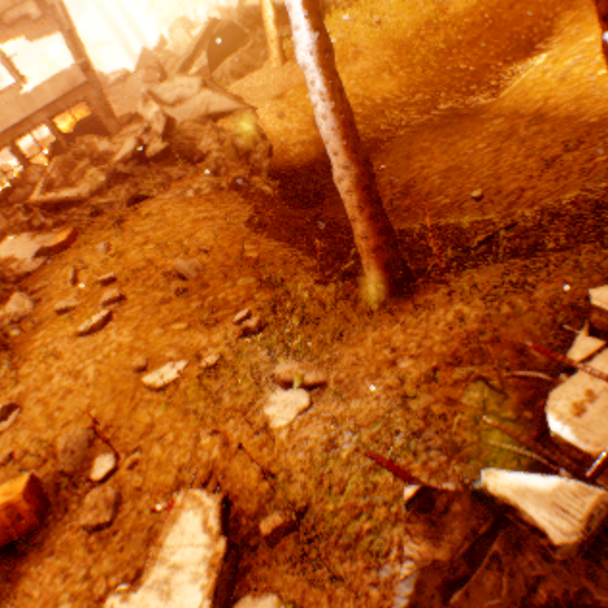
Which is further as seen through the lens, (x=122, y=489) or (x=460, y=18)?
(x=460, y=18)

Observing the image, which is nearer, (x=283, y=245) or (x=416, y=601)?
(x=416, y=601)

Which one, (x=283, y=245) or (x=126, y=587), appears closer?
(x=126, y=587)

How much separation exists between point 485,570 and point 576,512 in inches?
16.2

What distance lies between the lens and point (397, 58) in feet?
55.2

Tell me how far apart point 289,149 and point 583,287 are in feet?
34.6

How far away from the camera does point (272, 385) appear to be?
5.88 meters

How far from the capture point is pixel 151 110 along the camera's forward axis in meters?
15.2

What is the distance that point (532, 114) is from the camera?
1278cm

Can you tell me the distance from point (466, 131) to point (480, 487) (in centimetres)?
1231

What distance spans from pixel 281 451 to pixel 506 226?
5.24 metres

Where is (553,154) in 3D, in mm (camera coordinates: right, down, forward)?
(4355, -2650, 10460)

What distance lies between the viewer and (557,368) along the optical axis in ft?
15.9

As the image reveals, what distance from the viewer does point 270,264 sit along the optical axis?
9.61m

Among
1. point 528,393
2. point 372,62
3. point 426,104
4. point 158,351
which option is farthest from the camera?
point 372,62

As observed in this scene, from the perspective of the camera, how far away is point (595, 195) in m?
8.35

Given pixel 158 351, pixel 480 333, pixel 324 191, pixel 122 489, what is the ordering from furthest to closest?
pixel 324 191
pixel 158 351
pixel 122 489
pixel 480 333

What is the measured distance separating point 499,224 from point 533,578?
7.13 m

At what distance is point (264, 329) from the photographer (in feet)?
24.3

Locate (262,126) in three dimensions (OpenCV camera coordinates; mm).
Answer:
(-1076, -4740, 15598)

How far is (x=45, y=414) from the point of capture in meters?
7.57

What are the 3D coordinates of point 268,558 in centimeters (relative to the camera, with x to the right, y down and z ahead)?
(-25, 171, 466)

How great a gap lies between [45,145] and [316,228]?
25.5 m
